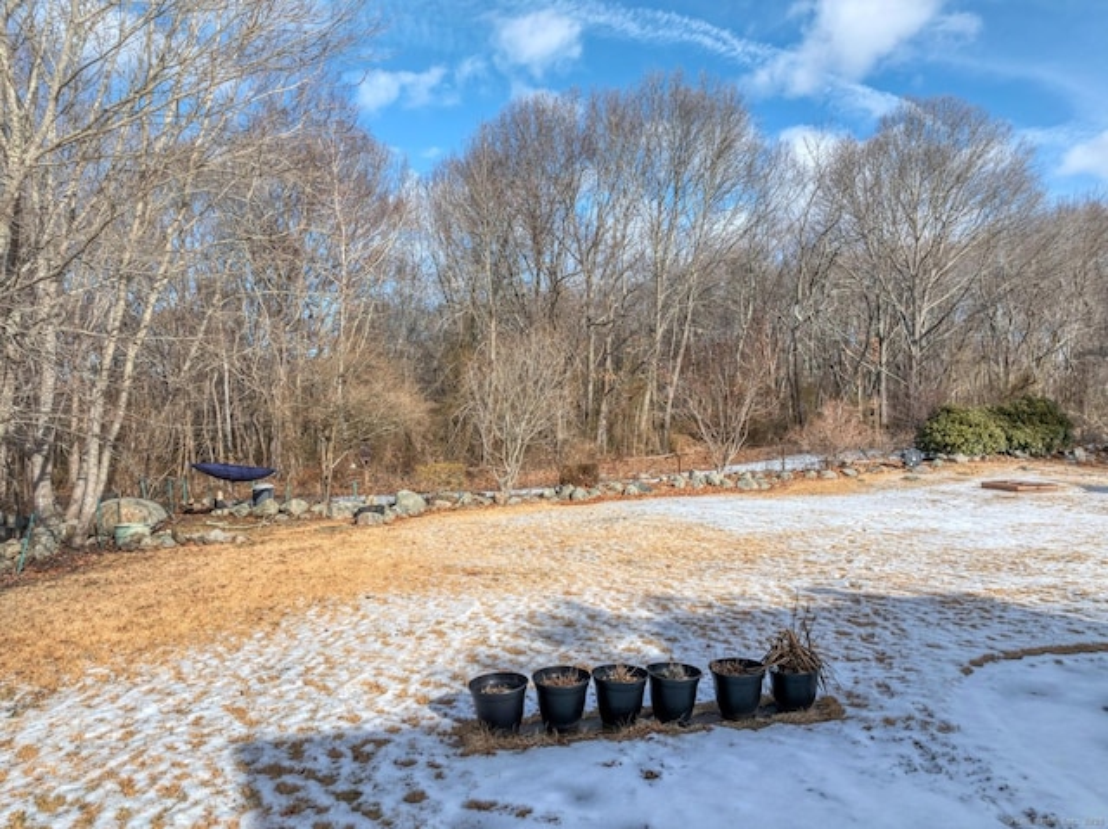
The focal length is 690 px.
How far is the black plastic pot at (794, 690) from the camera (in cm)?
415.6
